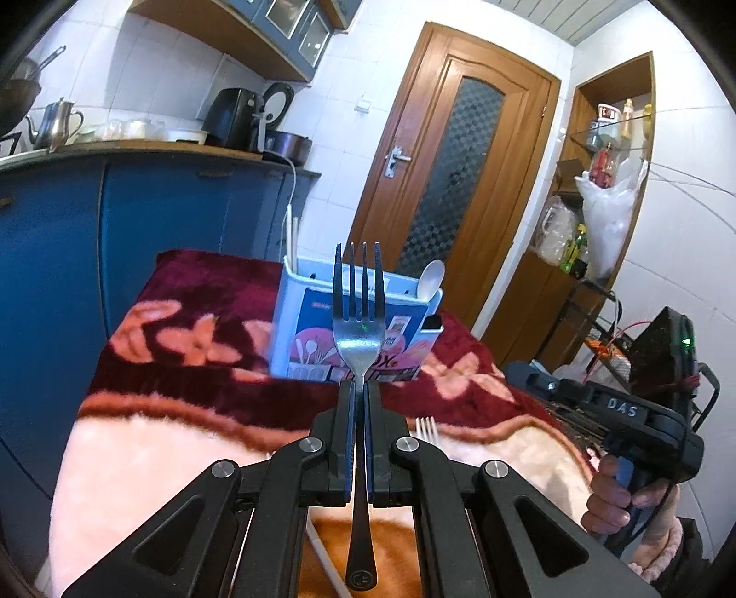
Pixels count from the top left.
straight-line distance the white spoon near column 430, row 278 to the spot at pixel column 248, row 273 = 310 millimeters
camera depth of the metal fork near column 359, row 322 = 130 millimeters
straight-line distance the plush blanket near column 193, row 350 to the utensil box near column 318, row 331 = 150 millimeters
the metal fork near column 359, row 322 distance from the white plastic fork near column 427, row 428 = 180 millimeters
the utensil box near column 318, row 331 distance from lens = 256 millimeters
